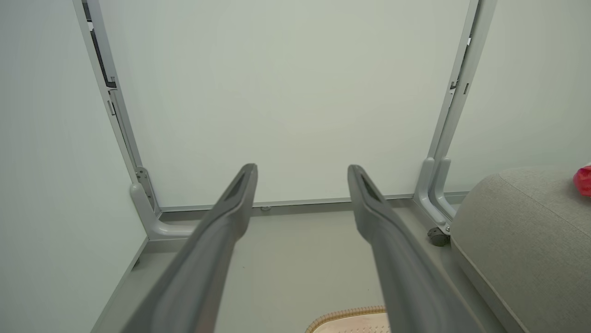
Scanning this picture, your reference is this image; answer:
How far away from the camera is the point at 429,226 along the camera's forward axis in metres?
0.81

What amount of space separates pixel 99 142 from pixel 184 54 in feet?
0.93

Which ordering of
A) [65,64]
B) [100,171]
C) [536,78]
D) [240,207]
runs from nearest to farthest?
[240,207], [65,64], [100,171], [536,78]

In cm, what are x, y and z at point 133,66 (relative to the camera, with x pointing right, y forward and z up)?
(-41.5, 56.1, 23.8)

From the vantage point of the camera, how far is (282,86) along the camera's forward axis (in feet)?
2.08

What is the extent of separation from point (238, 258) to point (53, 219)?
452 mm

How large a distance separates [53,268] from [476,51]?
1.11 metres

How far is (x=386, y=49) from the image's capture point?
24.55 inches

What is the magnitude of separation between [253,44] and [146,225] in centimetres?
57.4

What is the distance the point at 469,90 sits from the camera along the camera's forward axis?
70.8cm

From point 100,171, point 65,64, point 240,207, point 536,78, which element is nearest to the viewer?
point 240,207

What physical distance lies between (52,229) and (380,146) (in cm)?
81.6

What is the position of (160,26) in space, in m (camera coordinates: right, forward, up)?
(-0.326, 0.530, 0.323)

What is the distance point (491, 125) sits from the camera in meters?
0.77

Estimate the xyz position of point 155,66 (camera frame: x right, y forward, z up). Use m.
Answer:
(-0.360, 0.567, 0.240)

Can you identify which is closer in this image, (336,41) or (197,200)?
(336,41)

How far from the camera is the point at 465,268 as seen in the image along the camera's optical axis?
1.914 ft

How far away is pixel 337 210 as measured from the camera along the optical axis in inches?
35.13

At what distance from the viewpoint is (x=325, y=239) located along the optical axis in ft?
2.50

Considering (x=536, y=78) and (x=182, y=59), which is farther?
(x=536, y=78)

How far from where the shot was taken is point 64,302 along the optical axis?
1.188 ft

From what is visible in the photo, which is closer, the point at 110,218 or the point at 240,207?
the point at 240,207

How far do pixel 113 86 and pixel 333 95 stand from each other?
23.17 inches
